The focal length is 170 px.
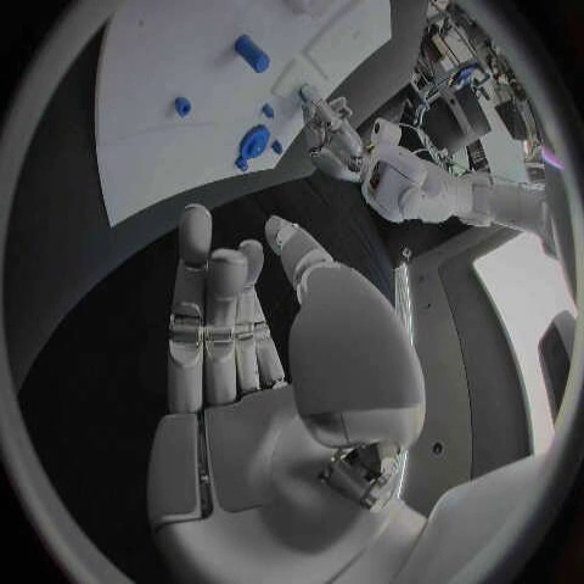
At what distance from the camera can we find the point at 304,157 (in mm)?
500

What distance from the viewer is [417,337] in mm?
1399

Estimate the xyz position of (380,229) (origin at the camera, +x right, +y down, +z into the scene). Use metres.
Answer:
(1.413, -0.750, 2.186)

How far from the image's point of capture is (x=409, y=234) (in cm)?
203.4

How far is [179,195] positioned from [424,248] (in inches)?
117.04

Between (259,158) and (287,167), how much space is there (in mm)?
197

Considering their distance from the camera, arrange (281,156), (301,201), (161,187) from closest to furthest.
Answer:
1. (161,187)
2. (281,156)
3. (301,201)

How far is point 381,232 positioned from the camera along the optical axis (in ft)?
7.212

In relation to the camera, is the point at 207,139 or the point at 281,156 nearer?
the point at 207,139

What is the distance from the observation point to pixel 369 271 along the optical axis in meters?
1.631

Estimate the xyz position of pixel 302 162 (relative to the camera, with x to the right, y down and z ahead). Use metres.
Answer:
(0.055, -0.375, 0.526)

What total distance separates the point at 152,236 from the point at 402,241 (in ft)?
9.232

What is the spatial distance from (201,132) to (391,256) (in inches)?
108.72

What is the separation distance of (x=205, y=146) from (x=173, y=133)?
0.199 feet

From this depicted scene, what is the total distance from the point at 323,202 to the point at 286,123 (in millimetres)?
1223

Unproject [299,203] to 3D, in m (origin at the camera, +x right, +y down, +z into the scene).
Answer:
(0.094, -0.515, 1.141)

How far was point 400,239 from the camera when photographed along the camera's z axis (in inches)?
83.05

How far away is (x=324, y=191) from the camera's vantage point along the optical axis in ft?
4.765

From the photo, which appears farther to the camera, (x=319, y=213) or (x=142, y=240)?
(x=319, y=213)

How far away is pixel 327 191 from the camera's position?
4.923 feet

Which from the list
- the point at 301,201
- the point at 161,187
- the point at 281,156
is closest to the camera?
the point at 161,187

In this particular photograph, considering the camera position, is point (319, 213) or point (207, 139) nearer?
point (207, 139)

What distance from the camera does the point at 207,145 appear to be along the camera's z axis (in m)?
0.180
